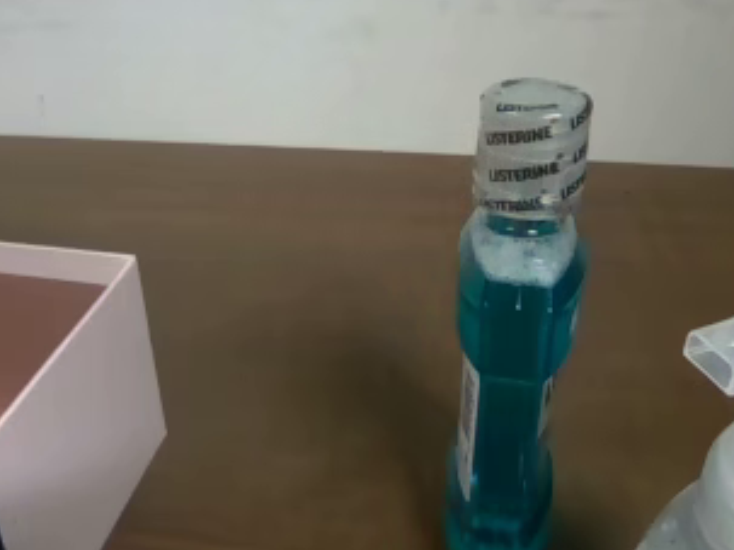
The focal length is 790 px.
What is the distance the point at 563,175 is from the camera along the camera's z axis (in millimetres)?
205

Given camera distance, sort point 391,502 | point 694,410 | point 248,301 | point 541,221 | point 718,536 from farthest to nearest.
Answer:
1. point 248,301
2. point 694,410
3. point 391,502
4. point 541,221
5. point 718,536

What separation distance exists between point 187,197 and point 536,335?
0.39 meters

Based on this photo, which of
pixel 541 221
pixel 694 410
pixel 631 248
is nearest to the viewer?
pixel 541 221

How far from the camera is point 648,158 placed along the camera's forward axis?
600 mm

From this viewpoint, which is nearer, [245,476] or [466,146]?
[245,476]

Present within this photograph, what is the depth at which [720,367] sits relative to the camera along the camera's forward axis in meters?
0.14

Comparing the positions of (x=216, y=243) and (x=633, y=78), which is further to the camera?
(x=633, y=78)

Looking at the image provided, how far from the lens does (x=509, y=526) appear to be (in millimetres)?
264

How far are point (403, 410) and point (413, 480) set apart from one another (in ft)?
0.14

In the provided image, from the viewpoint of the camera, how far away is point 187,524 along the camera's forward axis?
1.027 ft

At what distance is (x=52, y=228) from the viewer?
518mm

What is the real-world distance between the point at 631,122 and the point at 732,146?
0.260 ft

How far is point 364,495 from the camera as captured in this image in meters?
0.33

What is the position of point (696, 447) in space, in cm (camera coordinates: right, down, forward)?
(14.6, 7.6, 34.9)

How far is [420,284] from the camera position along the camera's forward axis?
462 mm

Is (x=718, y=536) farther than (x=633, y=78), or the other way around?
(x=633, y=78)

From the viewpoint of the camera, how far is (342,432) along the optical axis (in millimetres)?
357

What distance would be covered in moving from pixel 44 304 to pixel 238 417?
0.328ft

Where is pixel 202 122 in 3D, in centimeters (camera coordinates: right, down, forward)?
(-13.2, -12.3, 62.9)

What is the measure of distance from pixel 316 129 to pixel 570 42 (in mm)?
204

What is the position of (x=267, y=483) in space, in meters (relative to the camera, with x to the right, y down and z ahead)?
(-0.041, 0.086, 0.331)

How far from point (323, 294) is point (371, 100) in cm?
21.0
